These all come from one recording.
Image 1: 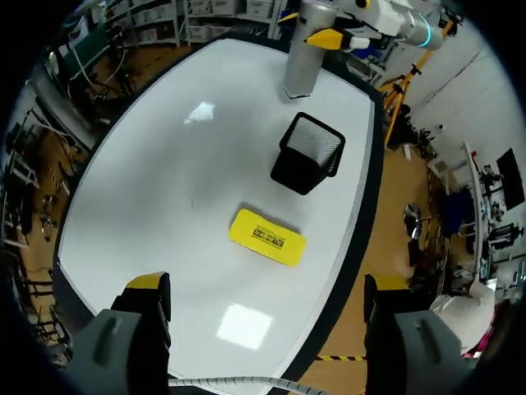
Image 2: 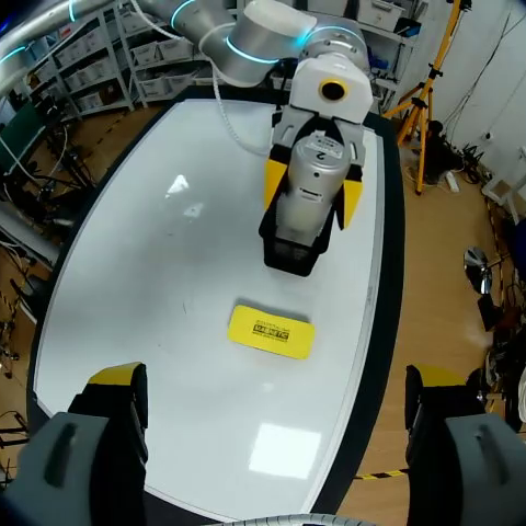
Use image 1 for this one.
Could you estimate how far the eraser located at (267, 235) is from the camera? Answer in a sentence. Along the camera's viewing axis, the eraser located at (267, 235) is 24.2 cm out.
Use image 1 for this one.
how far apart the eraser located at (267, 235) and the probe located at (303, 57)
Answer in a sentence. The Euclidean distance from the eraser located at (267, 235) to the probe located at (303, 57) measures 27.0 cm.
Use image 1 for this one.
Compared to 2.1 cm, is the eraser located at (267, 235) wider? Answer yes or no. yes
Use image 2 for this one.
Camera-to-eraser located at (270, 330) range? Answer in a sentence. The depth of the eraser located at (270, 330) is 28.7 cm.
